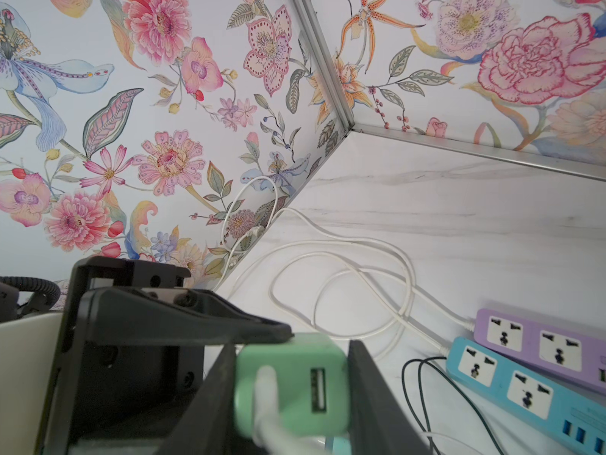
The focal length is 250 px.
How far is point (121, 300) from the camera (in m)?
0.098
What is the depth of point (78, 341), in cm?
9.9
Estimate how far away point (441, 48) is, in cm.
46.2
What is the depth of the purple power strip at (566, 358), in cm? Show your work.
Physical size ≈ 5.1 cm
Endpoints: (561, 376), (576, 333)
Size in the image = √((576 − 561)² + (376 − 333)²) = 46 px
Distance from the camera = focal length × physical size ÷ size in the image = 250 × 5.1 ÷ 46 = 27.7 cm
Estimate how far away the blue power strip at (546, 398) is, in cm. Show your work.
Physical size ≈ 5.1 cm
Endpoints: (533, 426), (555, 383)
Size in the image = √((555 − 533)² + (426 − 383)²) = 48 px
Distance from the camera = focal length × physical size ÷ size in the image = 250 × 5.1 ÷ 48 = 26.6 cm
